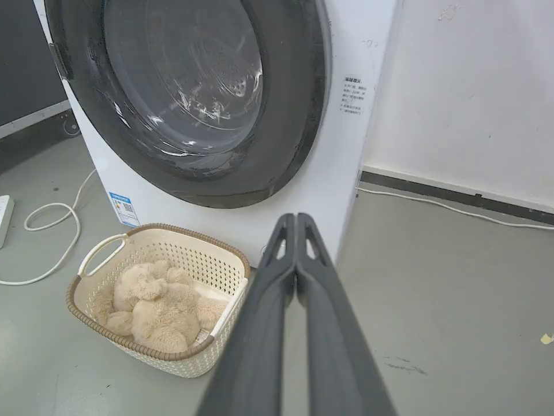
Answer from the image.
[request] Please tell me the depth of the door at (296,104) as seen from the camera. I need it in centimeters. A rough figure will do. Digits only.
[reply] 37
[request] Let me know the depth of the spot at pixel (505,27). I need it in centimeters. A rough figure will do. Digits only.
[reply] 66
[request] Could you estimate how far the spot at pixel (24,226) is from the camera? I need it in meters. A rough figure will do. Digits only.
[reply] 0.86
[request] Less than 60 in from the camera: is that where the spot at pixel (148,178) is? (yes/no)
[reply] Yes.
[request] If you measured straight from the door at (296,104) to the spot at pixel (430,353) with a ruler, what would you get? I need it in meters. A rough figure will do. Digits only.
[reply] 0.57
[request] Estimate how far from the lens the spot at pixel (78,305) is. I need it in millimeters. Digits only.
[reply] 513
